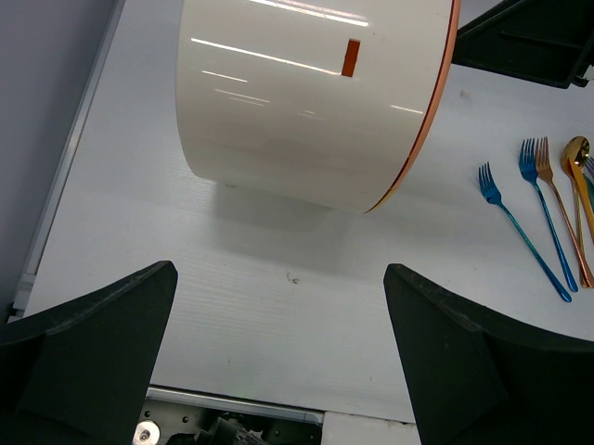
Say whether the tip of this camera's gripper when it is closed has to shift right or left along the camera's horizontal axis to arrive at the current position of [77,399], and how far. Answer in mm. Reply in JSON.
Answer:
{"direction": "left", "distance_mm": 44}

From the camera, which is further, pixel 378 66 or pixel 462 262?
pixel 462 262

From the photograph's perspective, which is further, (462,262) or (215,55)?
(462,262)

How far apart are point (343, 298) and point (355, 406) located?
123 millimetres

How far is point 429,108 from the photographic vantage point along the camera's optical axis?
0.220 meters

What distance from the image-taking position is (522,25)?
0.226 meters

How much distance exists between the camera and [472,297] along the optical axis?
0.453m

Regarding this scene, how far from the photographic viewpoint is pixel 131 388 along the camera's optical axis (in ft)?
0.356

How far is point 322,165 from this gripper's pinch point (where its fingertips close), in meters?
0.111

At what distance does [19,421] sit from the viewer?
6.8 centimetres

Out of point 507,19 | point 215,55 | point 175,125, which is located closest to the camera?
point 215,55

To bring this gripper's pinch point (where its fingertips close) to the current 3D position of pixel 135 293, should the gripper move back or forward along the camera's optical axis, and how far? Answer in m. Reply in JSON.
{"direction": "back", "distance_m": 0.039}

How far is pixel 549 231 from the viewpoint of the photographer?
0.483 m

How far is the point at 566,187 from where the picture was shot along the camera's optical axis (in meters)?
0.499

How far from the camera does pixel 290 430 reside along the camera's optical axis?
0.400m

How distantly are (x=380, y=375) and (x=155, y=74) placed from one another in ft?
1.513

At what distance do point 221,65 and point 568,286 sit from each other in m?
0.512

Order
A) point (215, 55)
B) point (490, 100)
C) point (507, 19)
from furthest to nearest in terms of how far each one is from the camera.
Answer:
1. point (490, 100)
2. point (507, 19)
3. point (215, 55)

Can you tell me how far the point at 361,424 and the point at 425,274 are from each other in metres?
0.191

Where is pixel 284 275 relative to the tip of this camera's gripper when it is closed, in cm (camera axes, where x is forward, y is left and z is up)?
(28.0, 0.4, -3.9)

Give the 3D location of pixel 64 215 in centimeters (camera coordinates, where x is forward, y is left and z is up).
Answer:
(41.3, 26.3, 1.5)

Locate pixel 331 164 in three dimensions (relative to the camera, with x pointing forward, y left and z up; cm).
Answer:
(24.0, -2.6, 4.2)

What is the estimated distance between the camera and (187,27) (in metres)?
0.202

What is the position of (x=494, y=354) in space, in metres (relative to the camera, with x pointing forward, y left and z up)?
(0.071, -0.040, -0.025)

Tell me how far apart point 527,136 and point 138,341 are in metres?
0.570

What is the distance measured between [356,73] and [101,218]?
34.0 centimetres

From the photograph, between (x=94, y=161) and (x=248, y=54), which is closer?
(x=248, y=54)
